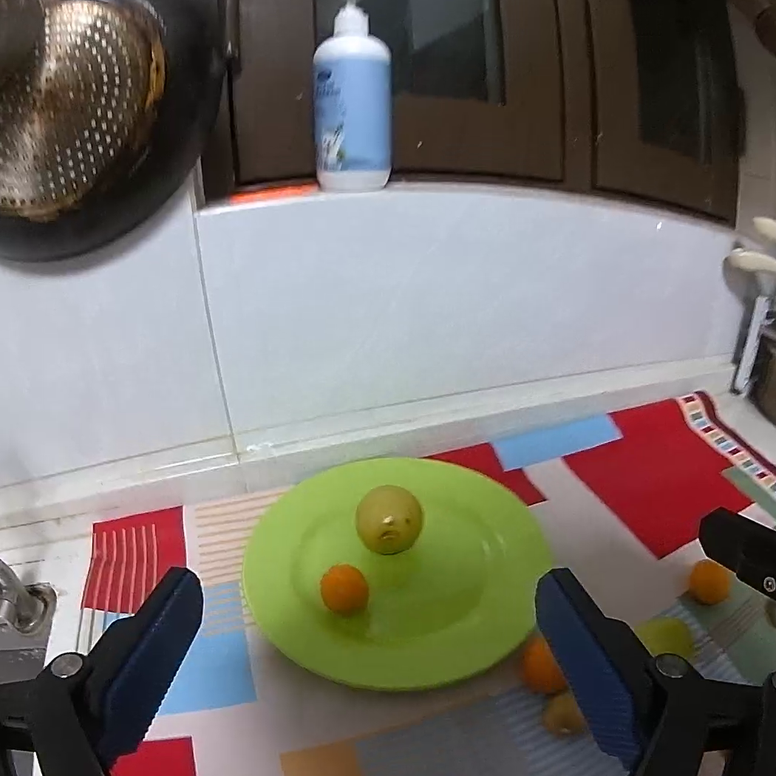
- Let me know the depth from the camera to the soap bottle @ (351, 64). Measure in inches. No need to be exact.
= 10
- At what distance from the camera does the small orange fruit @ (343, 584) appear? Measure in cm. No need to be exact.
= 28
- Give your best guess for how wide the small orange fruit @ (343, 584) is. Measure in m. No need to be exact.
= 0.03
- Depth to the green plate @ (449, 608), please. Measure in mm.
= 286
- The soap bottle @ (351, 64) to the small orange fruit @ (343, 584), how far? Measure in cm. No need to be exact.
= 37
